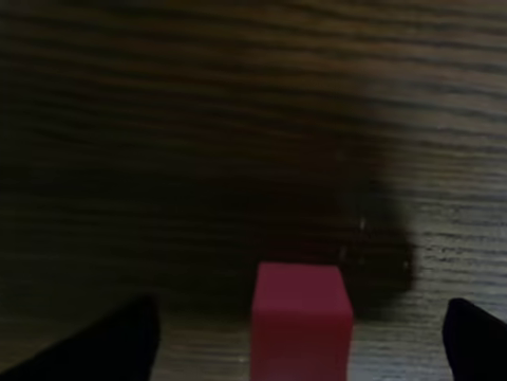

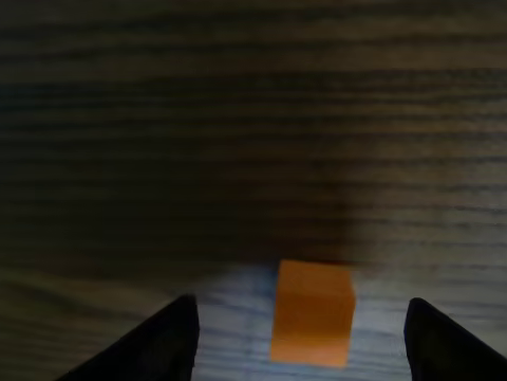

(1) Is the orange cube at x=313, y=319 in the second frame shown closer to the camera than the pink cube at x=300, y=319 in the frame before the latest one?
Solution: No
